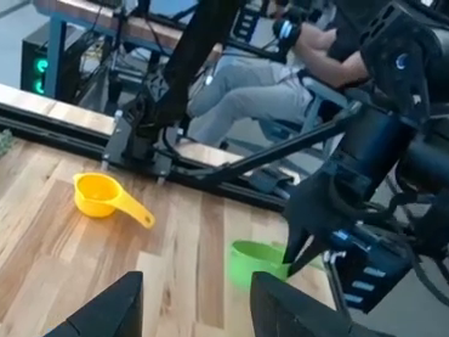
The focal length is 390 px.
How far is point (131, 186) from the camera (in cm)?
70.8
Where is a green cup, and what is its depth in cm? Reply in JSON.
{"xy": [254, 256], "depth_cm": 59.1}
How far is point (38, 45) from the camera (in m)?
2.106
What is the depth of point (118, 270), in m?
0.548
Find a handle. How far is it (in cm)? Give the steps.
Location: (124, 202)
Opposite edges: (117, 197), (155, 222)
Apparent span = √((155 − 117)² + (222 − 197)²) = 45 px
Real span ≈ 6.9 cm
Depth = focal length × real span / apparent span = 390 × 6.9 / 45 = 59.8 cm
